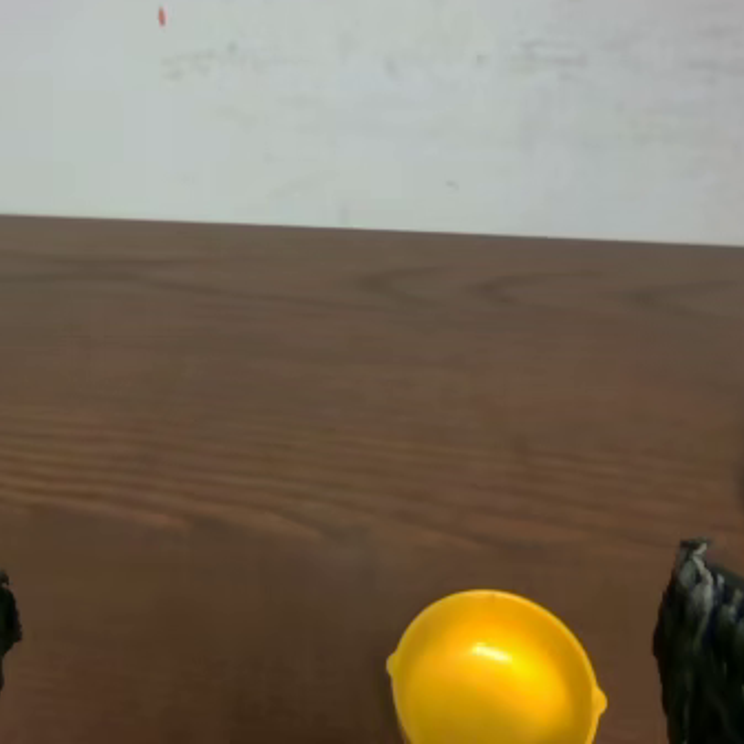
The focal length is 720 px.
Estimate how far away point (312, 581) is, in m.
0.29
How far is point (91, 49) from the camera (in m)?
0.57
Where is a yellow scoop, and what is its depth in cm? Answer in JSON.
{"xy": [491, 665], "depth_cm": 26.1}
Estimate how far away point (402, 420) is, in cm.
38.2
